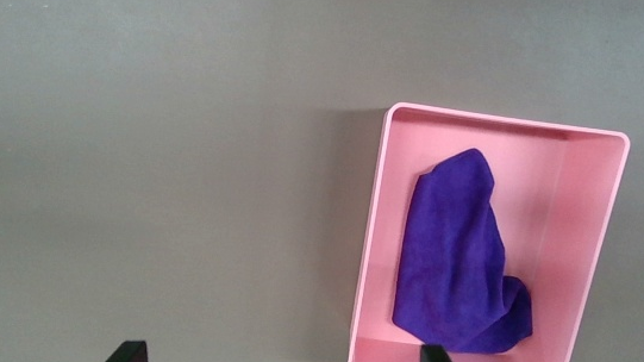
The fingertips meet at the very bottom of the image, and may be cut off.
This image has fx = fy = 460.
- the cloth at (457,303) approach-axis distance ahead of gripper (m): 0.387
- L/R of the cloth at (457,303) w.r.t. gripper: right
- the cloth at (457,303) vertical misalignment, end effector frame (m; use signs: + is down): 0.129
